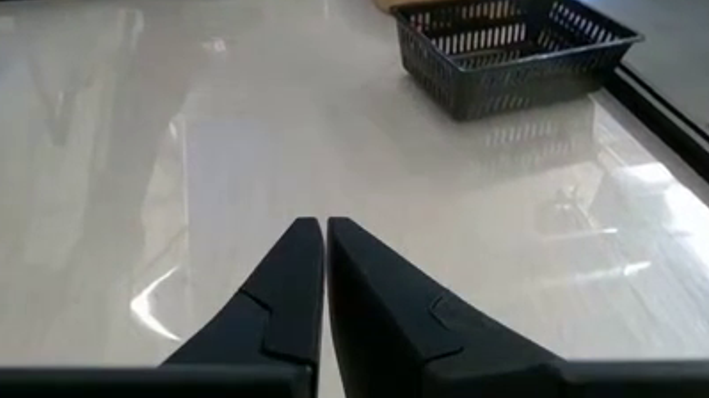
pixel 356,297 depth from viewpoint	81mm
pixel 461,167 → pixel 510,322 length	123mm
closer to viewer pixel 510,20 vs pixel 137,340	pixel 137,340
